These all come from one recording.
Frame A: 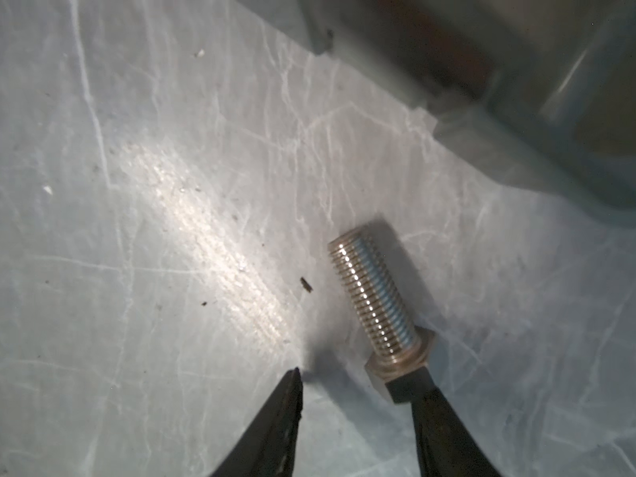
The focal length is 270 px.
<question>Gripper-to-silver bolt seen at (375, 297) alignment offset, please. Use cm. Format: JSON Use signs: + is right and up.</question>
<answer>{"right_cm": 0.7, "up_cm": 3.3}</answer>
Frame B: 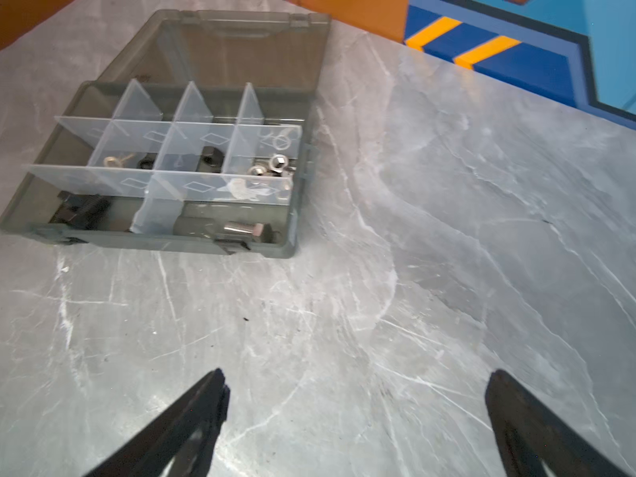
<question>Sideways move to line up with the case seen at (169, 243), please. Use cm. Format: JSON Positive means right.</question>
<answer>{"right_cm": -18.8}</answer>
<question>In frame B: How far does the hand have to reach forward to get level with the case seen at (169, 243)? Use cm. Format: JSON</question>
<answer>{"estimate_cm": 17.9}</answer>
